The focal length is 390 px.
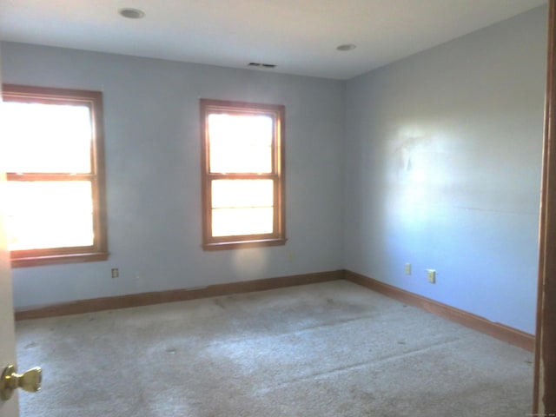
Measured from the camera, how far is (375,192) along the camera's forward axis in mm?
4492

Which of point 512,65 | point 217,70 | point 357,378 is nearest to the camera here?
point 357,378

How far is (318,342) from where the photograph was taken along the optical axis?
3.10 meters

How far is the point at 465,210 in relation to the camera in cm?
343

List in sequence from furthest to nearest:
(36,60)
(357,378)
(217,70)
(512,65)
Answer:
1. (217,70)
2. (36,60)
3. (512,65)
4. (357,378)

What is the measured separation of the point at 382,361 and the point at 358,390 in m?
0.46

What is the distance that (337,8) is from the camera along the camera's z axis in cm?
280

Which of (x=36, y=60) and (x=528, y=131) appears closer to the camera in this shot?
(x=528, y=131)

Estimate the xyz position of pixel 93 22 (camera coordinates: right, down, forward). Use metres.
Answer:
(-1.43, -1.45, 3.03)

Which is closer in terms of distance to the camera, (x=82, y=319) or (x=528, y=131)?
(x=528, y=131)

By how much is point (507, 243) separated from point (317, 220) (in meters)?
2.24

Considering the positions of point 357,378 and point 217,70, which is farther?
point 217,70

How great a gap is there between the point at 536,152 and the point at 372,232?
2.00m

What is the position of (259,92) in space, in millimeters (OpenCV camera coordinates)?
(-213, -1324, 4453)

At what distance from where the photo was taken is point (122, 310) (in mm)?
3877

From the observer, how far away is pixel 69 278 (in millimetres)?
3752

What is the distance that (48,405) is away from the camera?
2.25 meters

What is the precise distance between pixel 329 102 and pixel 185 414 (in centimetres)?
384

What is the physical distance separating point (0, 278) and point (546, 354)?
1024 millimetres

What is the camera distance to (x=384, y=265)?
4.40 meters

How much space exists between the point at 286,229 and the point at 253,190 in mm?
619

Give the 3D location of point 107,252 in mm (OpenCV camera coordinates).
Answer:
(-1694, 435, 3871)

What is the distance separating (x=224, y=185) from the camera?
4391mm
